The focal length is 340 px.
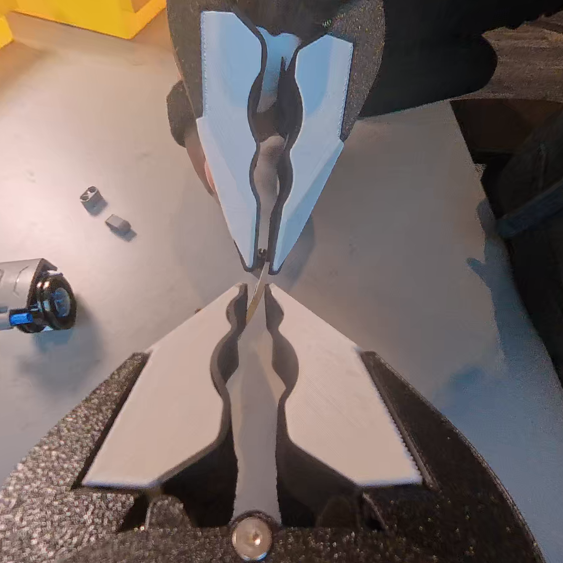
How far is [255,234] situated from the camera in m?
0.153

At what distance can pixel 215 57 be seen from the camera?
0.491ft

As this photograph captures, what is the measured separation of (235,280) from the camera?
0.213 metres

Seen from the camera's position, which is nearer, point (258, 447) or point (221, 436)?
point (221, 436)

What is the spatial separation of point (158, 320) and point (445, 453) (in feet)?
0.543

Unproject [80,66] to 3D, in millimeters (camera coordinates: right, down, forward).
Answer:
(-186, -193, 327)

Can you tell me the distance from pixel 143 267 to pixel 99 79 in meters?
0.213

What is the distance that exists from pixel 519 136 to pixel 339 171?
264 millimetres

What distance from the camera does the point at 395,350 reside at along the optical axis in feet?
0.638

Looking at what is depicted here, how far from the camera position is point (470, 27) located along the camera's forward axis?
31.5cm

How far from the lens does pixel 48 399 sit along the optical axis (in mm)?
163

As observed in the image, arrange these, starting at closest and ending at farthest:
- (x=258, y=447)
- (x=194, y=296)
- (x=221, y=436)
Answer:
1. (x=221, y=436)
2. (x=258, y=447)
3. (x=194, y=296)

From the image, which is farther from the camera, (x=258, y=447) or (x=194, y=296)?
(x=194, y=296)

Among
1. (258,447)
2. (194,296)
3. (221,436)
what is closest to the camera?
(221,436)

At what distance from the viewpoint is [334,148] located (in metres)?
0.160

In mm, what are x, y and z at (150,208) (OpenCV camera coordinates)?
(-93, -49, 240)

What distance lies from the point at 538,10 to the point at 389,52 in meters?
0.119

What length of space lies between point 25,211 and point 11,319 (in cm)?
10.9

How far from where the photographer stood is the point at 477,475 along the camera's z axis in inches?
2.50

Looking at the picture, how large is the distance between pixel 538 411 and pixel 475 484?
158mm

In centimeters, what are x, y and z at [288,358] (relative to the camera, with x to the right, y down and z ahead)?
(0.2, 2.4, 10.2)

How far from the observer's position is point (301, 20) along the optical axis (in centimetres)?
16.5
